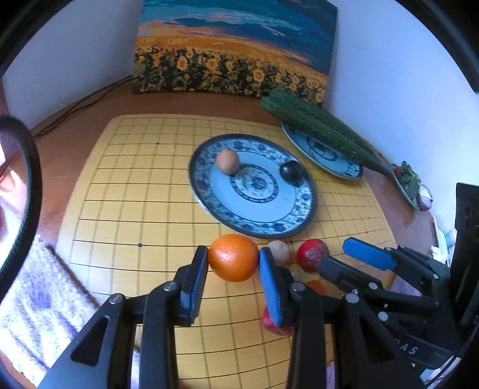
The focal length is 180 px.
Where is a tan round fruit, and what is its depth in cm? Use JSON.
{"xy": [227, 159], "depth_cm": 18.5}
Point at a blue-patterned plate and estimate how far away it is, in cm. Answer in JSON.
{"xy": [253, 201], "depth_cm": 18.8}
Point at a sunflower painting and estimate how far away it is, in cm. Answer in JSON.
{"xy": [245, 48], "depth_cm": 29.0}
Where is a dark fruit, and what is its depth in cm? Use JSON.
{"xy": [313, 250], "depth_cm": 14.3}
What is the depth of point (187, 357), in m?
0.097
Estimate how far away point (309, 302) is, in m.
0.066
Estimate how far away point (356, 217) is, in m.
0.222
